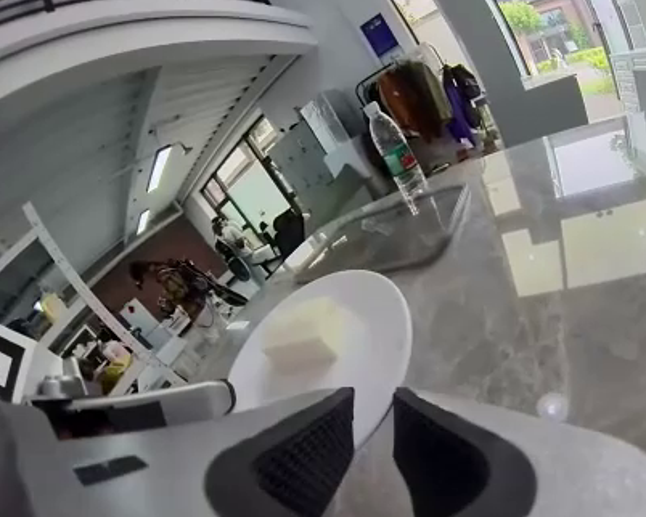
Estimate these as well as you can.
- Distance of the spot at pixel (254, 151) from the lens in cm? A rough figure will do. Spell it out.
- Four hundred forty-eight centimetres
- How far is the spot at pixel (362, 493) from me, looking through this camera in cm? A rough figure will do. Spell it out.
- Eleven centimetres
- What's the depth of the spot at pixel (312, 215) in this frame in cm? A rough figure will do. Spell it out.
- Three hundred seventy-eight centimetres
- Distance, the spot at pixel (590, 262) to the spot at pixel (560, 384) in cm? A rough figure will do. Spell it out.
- Twelve centimetres
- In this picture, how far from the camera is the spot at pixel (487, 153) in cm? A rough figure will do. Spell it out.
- One hundred ninety-nine centimetres
